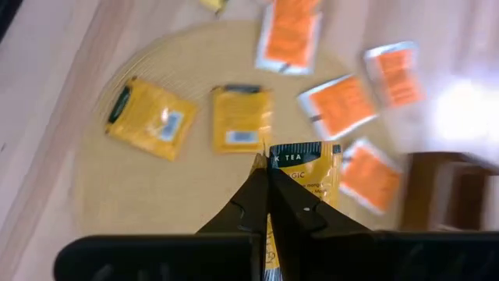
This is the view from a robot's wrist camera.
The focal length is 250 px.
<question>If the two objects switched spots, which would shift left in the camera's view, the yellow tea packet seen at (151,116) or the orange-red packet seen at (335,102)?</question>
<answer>The orange-red packet.</answer>
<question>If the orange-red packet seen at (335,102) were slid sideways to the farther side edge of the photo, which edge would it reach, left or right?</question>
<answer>Left.</answer>
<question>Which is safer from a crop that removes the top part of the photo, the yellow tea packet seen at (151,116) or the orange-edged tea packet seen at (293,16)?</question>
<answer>The yellow tea packet.</answer>
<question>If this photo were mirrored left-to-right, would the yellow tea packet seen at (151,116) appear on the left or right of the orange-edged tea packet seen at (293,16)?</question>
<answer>Right.</answer>
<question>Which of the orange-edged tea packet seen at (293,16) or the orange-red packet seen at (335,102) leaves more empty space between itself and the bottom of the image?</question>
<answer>The orange-edged tea packet.</answer>
